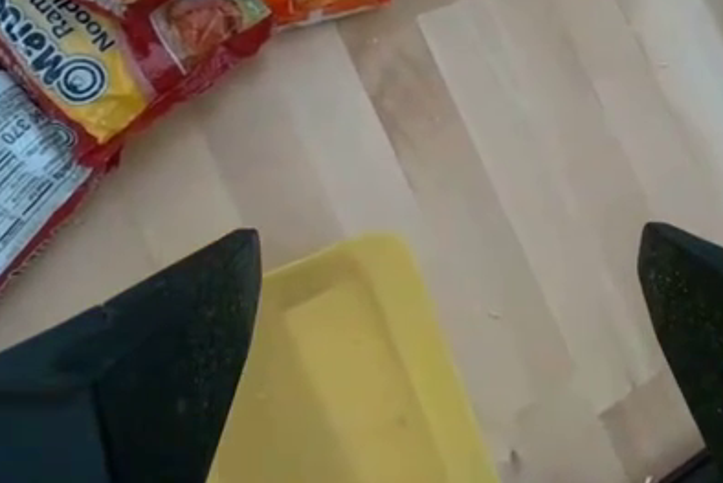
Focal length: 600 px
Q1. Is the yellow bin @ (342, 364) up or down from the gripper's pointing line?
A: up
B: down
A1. B: down

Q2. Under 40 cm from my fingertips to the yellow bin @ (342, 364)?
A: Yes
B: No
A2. A: Yes

